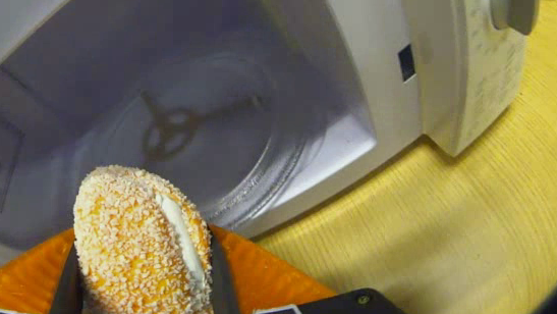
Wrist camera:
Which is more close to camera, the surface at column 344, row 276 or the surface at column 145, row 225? the surface at column 145, row 225
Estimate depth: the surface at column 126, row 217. approx. 4.1 inches
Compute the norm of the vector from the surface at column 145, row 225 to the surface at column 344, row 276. approx. 5.7 inches
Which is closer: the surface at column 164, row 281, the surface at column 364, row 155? the surface at column 164, row 281
